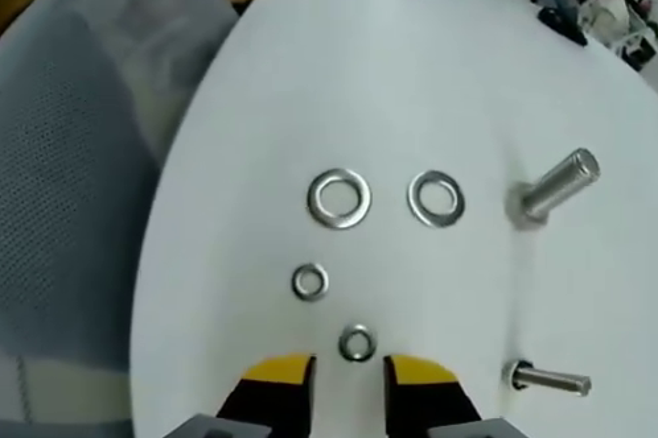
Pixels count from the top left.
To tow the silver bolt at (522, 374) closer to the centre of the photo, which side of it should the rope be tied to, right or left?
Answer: left
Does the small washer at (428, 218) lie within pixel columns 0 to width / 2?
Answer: no
